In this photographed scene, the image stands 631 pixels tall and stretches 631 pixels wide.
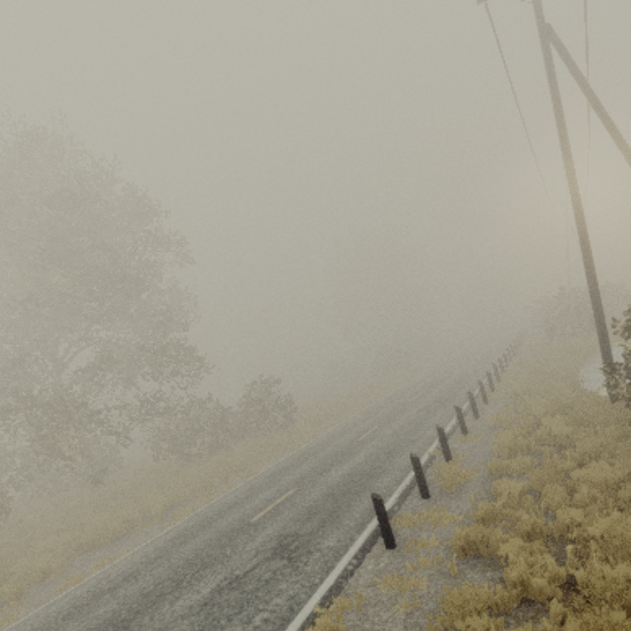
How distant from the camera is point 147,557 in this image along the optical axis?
12.6m

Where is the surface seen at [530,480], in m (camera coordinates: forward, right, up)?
(9.25, 4.13, -3.18)

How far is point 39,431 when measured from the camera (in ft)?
76.1

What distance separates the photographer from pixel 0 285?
31.3m

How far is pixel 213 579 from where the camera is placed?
9.50 meters

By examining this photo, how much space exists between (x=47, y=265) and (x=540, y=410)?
21919 mm

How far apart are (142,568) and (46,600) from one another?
8.80 ft

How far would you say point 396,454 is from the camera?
50.2ft

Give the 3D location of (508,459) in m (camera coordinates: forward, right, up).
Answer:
(12.05, 4.77, -3.59)

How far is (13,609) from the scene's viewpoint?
1259 centimetres

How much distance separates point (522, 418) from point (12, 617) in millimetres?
13760

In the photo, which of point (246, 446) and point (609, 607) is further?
point (246, 446)

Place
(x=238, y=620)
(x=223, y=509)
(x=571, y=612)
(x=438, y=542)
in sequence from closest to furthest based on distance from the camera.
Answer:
1. (x=571, y=612)
2. (x=238, y=620)
3. (x=438, y=542)
4. (x=223, y=509)

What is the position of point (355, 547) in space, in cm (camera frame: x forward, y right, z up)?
(916, 75, -429)

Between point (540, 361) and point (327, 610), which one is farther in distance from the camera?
point (540, 361)

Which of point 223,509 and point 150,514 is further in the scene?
point 150,514

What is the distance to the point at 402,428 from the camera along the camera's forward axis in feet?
62.6

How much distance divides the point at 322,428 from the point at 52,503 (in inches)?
535

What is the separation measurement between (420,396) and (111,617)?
782 inches

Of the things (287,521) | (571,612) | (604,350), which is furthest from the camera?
(604,350)
